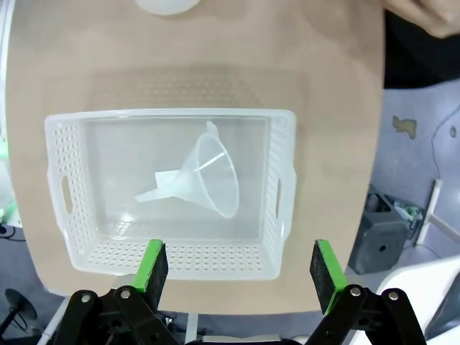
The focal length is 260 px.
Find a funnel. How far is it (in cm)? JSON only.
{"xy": [205, 182], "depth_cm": 35.6}
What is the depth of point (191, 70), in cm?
31.0
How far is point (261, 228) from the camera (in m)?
0.383
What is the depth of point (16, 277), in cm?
144.1
